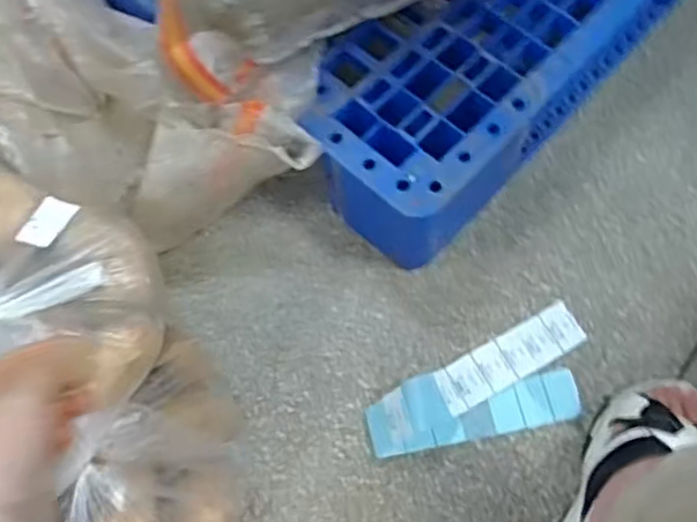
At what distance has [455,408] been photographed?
0.752m

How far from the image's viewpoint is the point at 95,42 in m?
0.820

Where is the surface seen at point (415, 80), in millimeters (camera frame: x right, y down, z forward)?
(68, -184, 723)

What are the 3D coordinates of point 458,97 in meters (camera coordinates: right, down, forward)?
(0.113, -0.168, 0.726)

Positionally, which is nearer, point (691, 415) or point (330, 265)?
point (691, 415)

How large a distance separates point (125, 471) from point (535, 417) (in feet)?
1.332

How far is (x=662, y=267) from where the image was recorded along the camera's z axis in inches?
31.63

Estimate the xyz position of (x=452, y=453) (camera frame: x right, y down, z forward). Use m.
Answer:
(0.108, 0.200, 0.740)

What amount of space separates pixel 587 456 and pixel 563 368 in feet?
0.307

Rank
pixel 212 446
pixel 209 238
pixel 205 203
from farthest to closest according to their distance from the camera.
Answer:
pixel 209 238, pixel 205 203, pixel 212 446

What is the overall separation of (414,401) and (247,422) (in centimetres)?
17.8

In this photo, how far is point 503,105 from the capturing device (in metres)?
0.714

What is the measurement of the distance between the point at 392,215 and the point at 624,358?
307mm

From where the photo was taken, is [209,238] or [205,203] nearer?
[205,203]

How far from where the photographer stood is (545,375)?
2.482 feet

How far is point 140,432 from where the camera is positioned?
0.629 meters

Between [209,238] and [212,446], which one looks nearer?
[212,446]

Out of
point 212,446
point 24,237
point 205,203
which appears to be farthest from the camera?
point 205,203

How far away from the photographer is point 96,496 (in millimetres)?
602

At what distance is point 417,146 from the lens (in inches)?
27.50

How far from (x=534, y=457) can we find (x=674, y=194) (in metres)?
0.364

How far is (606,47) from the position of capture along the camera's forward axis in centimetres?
87.9

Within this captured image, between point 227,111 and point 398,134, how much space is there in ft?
0.562
